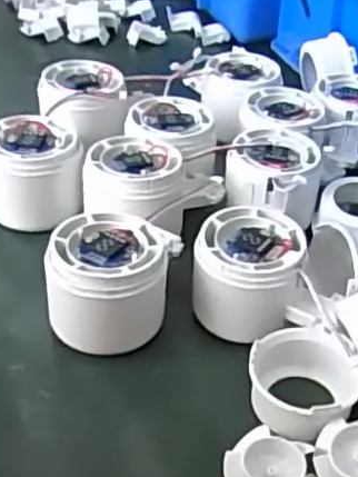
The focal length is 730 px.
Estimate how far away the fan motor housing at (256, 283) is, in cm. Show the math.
Edges: (249, 206), (249, 345)
Physical size ~ 7.4 cm
Apparent size = 345 - 206 = 139 px
Distance from the camera = focal length * physical size / apparent size = 730 * 7.4 / 139 = 38.9 cm
